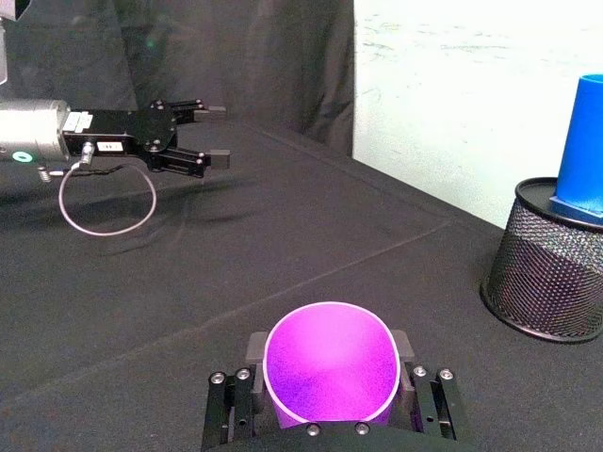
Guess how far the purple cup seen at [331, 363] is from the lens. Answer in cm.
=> 17.0
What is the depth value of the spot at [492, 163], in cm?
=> 69.7
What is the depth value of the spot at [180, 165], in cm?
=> 34.6
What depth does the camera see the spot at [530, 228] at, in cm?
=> 25.7
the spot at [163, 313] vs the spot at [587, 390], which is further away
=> spot at [163, 313]
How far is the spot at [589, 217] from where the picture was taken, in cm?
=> 24.2
